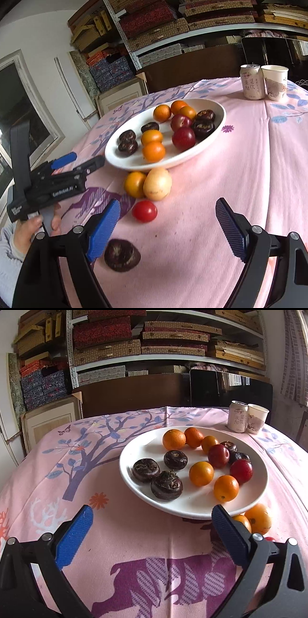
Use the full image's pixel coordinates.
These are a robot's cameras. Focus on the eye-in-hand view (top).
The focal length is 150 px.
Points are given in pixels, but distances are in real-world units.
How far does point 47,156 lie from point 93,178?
1157 millimetres

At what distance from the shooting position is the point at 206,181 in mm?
182

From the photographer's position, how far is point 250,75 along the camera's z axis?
25.6 cm

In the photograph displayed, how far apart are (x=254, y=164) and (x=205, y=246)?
124 mm

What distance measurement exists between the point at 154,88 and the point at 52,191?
1.257 metres

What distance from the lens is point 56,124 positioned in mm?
1177

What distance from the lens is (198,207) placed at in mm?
160

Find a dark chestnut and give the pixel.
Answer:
[122, 254]

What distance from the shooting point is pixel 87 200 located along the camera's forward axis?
0.846 feet

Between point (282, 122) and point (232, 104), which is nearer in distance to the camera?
point (282, 122)

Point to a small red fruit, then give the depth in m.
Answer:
(144, 211), 0.161 m

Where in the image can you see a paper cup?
[275, 82]

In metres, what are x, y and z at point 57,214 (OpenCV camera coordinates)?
(-0.160, 0.094, 0.186)

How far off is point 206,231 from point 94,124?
1660 millimetres

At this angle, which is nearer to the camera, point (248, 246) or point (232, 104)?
point (248, 246)

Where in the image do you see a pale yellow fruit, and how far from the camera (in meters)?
[157, 183], 0.175 meters

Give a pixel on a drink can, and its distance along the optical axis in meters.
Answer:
(253, 82), 0.264 meters

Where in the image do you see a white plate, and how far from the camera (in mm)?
(217, 111), 264 mm

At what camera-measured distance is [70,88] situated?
1244 millimetres

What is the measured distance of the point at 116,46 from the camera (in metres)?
1.453

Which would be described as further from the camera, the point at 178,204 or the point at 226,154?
the point at 226,154

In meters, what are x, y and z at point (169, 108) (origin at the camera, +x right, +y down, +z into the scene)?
(0.036, -0.109, 0.338)

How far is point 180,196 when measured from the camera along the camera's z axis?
18.3 cm
